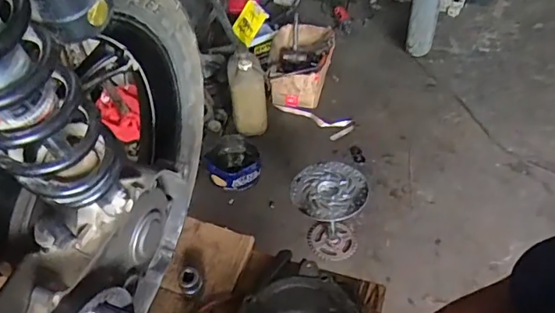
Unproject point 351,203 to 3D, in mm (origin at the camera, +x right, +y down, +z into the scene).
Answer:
(200, 127, 1373)

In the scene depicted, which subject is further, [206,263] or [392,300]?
[392,300]

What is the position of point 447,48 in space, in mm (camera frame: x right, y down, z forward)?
(787, -504, 2397)

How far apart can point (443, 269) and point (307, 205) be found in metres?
0.474

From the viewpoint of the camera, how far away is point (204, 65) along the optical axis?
1959 millimetres

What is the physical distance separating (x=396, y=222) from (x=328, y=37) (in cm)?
92.2

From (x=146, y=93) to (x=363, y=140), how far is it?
1439 mm

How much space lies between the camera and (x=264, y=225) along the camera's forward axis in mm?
1776

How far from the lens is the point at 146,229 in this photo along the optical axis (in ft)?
1.427

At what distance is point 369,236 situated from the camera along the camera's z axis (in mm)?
1595

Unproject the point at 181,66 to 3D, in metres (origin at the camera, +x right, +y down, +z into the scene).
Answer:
(-0.106, -0.098, 0.540)

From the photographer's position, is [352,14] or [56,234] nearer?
[56,234]

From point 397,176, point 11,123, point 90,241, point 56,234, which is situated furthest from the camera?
point 397,176

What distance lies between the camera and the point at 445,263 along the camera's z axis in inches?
60.24

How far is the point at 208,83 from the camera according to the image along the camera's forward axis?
192.7 cm

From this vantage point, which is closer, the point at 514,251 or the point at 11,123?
the point at 11,123

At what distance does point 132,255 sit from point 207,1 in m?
1.596

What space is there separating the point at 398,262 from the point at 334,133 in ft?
1.932

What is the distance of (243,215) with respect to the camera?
1.762m

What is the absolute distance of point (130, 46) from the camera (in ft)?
1.568

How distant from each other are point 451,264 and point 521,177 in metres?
0.467

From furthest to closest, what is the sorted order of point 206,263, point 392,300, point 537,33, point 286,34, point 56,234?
point 537,33, point 286,34, point 392,300, point 206,263, point 56,234

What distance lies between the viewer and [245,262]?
70.9cm
